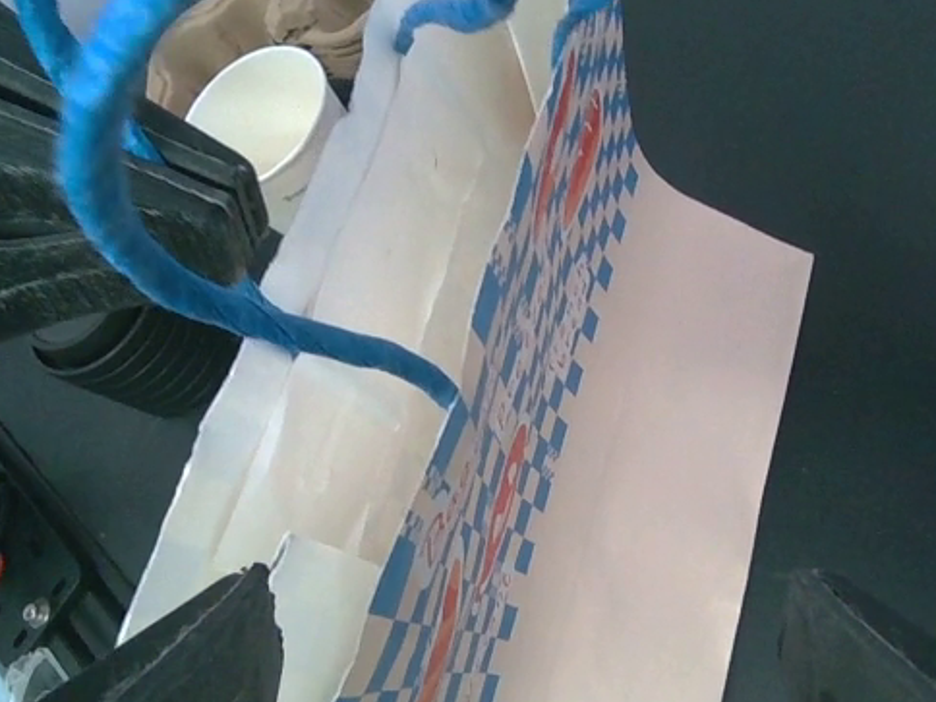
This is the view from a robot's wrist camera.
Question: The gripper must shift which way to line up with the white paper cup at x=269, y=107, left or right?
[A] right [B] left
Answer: B

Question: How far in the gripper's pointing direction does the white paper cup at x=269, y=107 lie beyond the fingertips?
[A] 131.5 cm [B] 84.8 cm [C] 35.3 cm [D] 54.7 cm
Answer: C

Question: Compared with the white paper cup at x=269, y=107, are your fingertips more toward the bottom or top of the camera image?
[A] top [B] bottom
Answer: B

